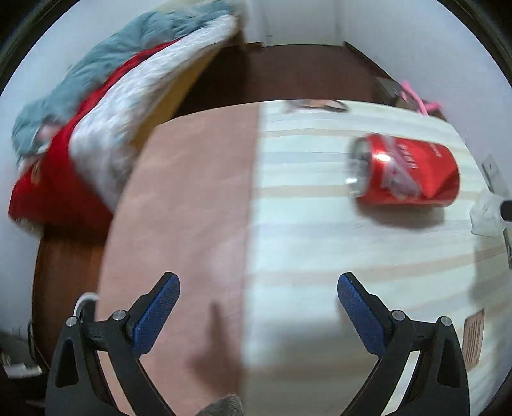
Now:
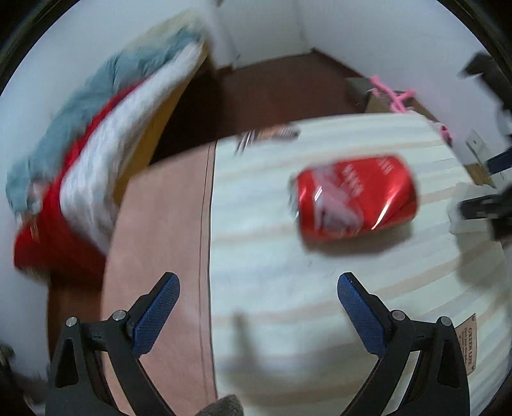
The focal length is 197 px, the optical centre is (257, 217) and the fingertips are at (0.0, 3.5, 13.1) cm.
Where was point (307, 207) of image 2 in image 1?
[378, 164]
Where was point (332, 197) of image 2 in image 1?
[399, 162]
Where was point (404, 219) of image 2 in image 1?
[446, 202]
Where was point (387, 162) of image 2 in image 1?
[438, 149]
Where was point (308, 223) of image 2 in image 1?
[375, 181]
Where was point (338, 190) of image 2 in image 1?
[402, 159]
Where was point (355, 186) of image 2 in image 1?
[413, 160]
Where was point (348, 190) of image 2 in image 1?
[410, 161]
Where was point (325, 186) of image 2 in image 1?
[393, 152]
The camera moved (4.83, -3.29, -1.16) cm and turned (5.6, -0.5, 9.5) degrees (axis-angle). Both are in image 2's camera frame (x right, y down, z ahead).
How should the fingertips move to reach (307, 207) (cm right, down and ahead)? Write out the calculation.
Same point in image 1: (378, 164)
Lens distortion: too large to triangulate
Estimated depth ≈ 13.9 cm
Right of the camera = (x - centre x) · depth / focal length = (307 - 257) · 13.9 / 197 = 3.5 cm
Down from the camera = (y - centre y) · depth / focal length = (207 - 217) · 13.9 / 197 = -0.7 cm
From the fingertips = (right, down, depth) - fingertips = (3.5, -0.7, 13.9) - (0.0, 3.5, 13.1) = (3.5, -4.2, 0.8) cm
Between the fingers? no
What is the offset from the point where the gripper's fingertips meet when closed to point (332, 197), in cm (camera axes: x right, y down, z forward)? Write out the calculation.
Same point in image 1: (399, 162)
Lens distortion: too large to triangulate
Estimated depth ≈ 13.6 cm
Right of the camera ≈ 5.5 cm
Down from the camera ≈ -1.4 cm
From the fingertips = (right, down, depth) - fingertips = (5.5, -1.4, 13.6) - (0.0, 3.5, 13.1) = (5.5, -4.9, 0.5) cm
Between the fingers? no
